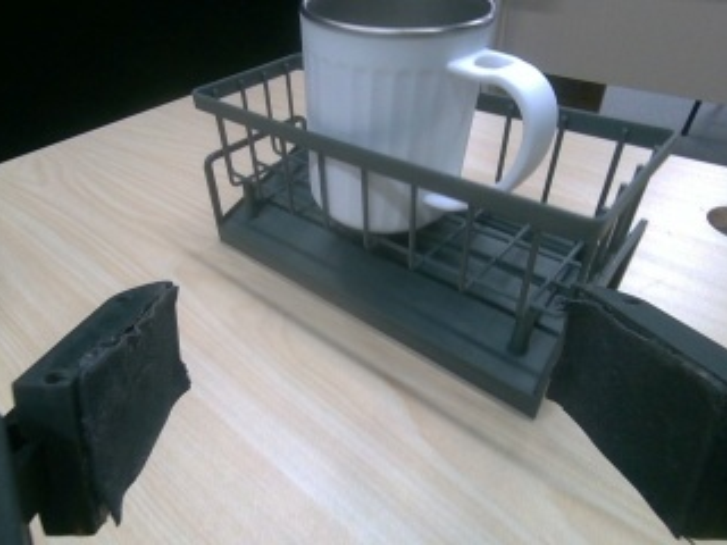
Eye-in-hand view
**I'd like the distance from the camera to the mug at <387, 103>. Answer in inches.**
8.1 inches

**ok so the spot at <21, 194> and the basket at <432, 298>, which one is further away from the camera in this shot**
the spot at <21, 194>

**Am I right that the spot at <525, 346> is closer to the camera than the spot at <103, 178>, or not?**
yes

